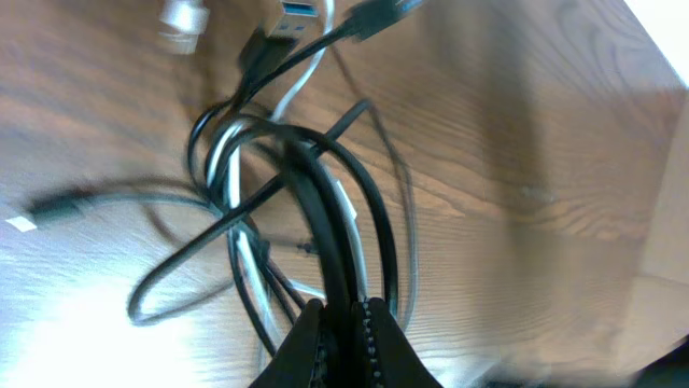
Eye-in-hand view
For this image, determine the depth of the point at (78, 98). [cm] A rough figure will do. 18
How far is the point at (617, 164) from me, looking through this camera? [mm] 596
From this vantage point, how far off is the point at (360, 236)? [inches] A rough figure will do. 12
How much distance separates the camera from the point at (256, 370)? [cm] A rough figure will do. 27
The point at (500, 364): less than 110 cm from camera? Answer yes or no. yes
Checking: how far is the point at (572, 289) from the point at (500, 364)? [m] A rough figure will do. 0.21
